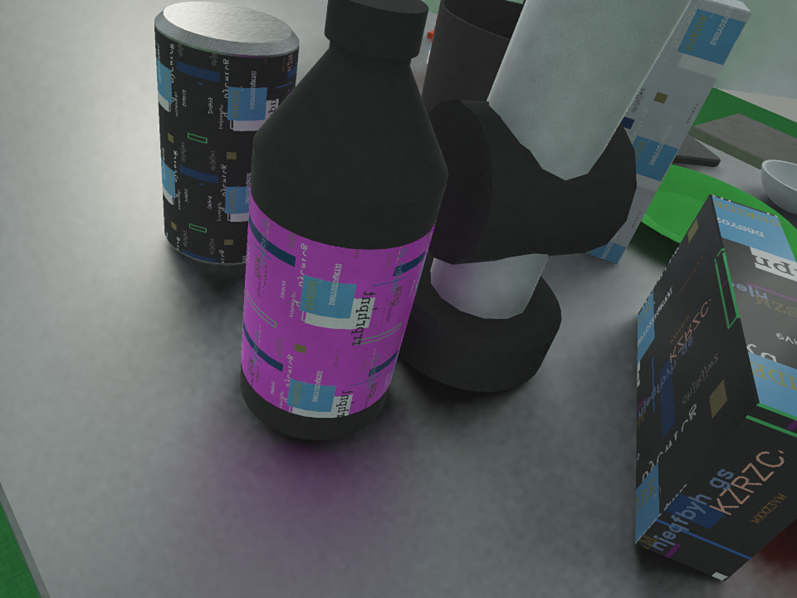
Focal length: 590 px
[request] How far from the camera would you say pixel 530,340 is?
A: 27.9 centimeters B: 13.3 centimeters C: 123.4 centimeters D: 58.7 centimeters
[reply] A: 27.9 centimeters
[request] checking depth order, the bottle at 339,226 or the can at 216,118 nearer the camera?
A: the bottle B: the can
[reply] A: the bottle
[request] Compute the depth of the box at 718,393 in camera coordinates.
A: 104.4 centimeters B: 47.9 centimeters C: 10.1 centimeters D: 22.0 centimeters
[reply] D: 22.0 centimeters
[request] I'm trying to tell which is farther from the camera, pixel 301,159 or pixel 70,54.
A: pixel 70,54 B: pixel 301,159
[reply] A: pixel 70,54
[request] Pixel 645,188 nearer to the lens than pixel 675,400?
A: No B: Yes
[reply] A: No
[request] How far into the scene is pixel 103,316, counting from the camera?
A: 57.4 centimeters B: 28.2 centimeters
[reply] B: 28.2 centimeters
